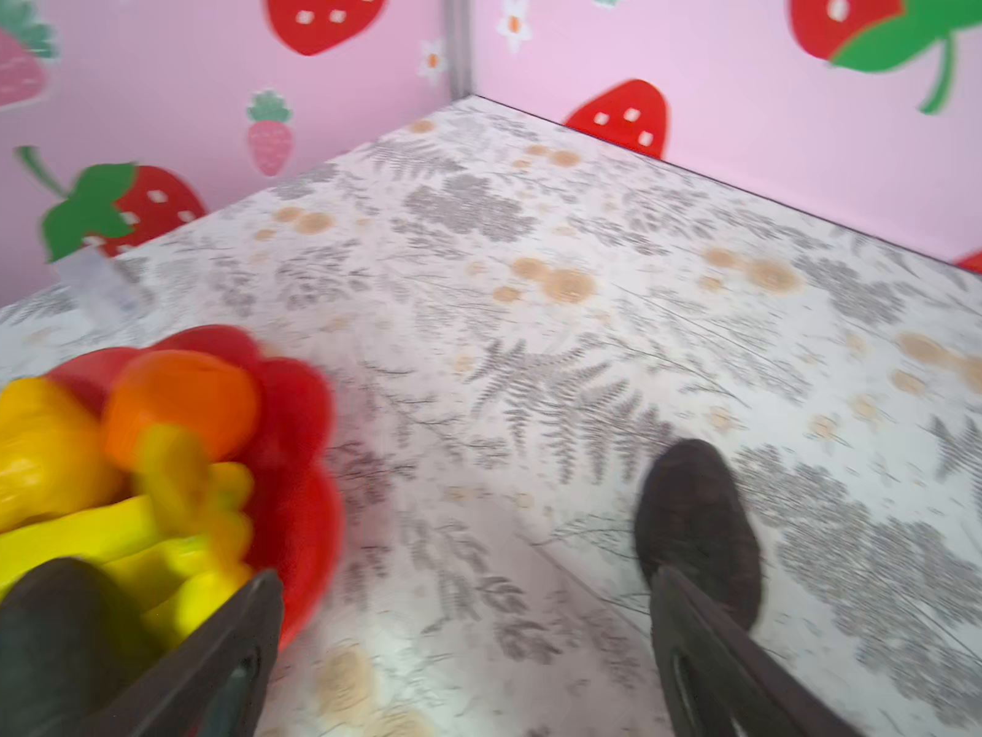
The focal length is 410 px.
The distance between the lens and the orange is 22.7 centimeters.
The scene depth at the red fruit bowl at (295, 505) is 21.8 centimeters.
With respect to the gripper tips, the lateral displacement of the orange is 15.7 centimeters left.
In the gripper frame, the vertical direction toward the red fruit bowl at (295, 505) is down.
